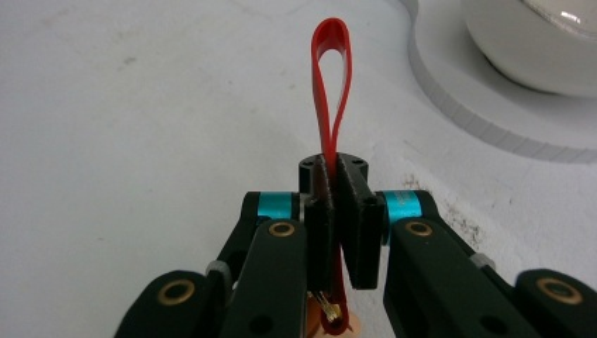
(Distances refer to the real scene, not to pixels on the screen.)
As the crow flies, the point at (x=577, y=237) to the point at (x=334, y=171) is 0.143 meters.
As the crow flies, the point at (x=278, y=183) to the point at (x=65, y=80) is 0.177 meters.
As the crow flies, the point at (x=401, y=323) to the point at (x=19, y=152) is 0.236 meters.
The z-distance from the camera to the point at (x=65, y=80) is 0.218 meters.
